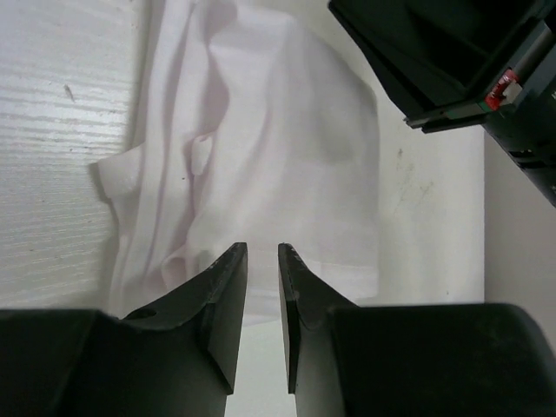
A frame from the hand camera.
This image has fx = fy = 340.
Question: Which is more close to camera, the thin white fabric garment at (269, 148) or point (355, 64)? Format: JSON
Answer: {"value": "thin white fabric garment at (269, 148)"}

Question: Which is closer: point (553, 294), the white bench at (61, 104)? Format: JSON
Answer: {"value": "white bench at (61, 104)"}

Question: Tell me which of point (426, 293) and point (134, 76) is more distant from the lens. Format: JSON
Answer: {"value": "point (426, 293)"}

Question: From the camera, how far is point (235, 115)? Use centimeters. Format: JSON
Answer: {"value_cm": 18}

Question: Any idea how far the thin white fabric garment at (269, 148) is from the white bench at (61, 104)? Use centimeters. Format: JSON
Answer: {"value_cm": 11}

